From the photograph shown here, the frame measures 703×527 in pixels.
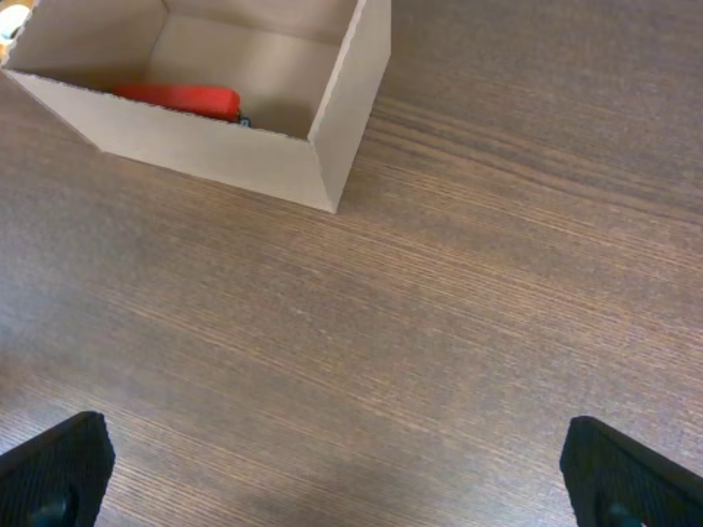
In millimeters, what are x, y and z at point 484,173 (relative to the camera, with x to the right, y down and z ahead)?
(91, -62, 330)

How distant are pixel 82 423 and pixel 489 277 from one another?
26.7 cm

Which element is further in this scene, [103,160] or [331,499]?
[103,160]

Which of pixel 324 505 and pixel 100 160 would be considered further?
pixel 100 160

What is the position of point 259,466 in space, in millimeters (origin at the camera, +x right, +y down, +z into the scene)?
(-58, 127, 296)

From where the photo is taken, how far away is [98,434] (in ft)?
0.30

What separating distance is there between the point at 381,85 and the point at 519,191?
0.13 meters

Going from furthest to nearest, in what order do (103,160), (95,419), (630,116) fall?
(103,160), (630,116), (95,419)

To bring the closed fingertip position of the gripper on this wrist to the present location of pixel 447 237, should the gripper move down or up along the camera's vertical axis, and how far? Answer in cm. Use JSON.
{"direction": "up", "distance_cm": 5.2}

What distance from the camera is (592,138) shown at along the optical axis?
0.33m

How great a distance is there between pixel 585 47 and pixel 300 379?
1.019ft

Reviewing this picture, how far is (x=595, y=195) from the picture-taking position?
0.32 m

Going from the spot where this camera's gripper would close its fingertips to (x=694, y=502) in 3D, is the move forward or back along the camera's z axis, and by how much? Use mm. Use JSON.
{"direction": "back", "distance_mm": 32}

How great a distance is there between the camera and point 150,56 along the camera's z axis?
376mm

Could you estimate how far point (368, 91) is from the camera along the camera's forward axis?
1.049 feet

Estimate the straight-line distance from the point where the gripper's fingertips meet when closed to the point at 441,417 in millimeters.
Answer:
216

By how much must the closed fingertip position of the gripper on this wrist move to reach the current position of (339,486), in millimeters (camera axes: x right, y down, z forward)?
(-5, 102, 195)

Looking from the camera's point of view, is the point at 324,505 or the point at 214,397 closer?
the point at 324,505

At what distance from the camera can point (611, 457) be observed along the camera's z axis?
0.08 meters

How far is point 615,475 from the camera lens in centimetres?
7.9

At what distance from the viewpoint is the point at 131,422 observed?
30.9 cm

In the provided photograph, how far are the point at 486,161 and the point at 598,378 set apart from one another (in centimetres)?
15.6

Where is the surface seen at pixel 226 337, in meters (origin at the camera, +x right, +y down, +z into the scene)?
(-0.084, 0.050, 0.317)

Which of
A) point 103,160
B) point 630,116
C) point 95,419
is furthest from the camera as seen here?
point 103,160

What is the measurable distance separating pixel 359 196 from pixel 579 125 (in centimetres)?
16.0

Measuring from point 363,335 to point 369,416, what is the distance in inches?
1.98

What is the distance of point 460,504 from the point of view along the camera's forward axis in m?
0.28
